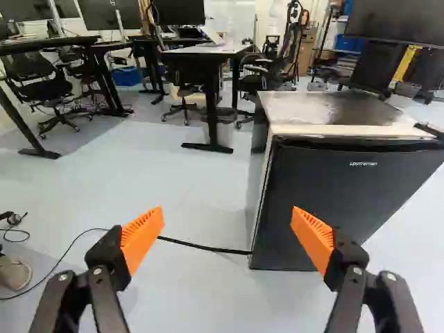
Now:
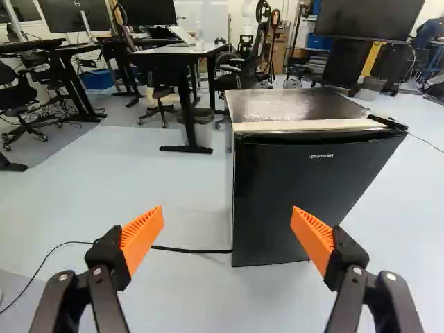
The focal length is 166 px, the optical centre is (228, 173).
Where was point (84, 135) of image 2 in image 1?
[112, 129]
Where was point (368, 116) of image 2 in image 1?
[414, 125]
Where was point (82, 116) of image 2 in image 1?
[111, 111]
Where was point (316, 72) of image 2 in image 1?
[343, 75]
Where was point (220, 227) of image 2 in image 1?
[238, 228]
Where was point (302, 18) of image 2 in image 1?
[332, 19]
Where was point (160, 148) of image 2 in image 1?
[182, 145]
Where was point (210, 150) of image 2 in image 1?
[231, 150]
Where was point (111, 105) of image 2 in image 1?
[138, 101]
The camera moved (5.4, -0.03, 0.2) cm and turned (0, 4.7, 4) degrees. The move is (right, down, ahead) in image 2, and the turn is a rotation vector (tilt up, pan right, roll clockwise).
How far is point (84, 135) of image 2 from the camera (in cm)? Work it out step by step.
Match in image 1: (112, 129)
Lens distortion: small
Without the rotation = (112, 129) rotated by (0, -4.7, -4) degrees = (87, 135)
Shift in x = 87 − 84 = 3 px, too small to triangulate
Depth ≈ 212.2 cm
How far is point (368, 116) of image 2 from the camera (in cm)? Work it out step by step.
Match in image 1: (414, 125)
Lens distortion: too large to triangulate
Depth ≈ 48.5 cm
